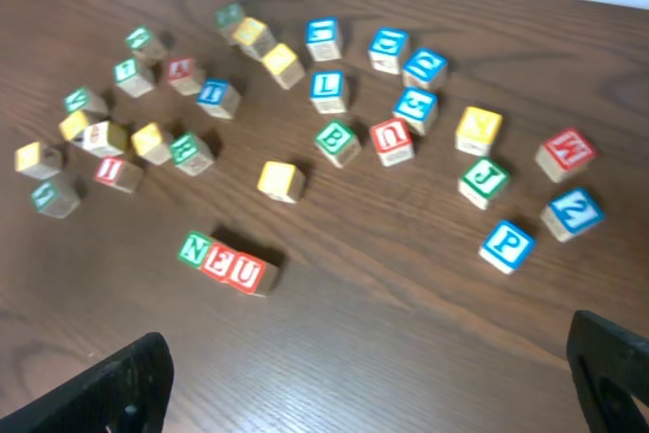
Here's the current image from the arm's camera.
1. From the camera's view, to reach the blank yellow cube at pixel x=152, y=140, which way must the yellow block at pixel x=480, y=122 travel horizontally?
Left
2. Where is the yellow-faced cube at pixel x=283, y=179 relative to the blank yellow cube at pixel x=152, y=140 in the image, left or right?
Right
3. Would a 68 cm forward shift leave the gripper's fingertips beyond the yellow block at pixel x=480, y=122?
Yes
